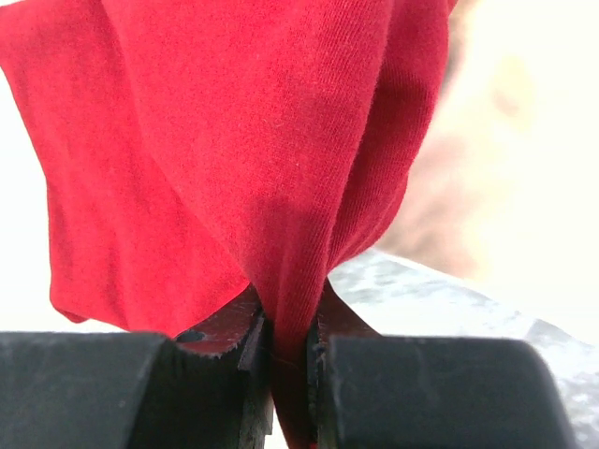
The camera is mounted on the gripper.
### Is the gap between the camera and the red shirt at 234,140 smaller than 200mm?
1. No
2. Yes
2. Yes

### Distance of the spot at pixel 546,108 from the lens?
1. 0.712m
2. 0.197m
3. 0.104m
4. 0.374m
2. 0.197m

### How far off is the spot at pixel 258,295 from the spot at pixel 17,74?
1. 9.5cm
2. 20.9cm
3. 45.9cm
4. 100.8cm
2. 20.9cm

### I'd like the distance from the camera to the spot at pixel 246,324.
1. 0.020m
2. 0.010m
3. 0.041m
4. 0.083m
4. 0.083m

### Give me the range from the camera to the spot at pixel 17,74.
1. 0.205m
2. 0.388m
1. 0.205m

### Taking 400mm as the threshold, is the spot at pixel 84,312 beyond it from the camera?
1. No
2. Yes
1. No

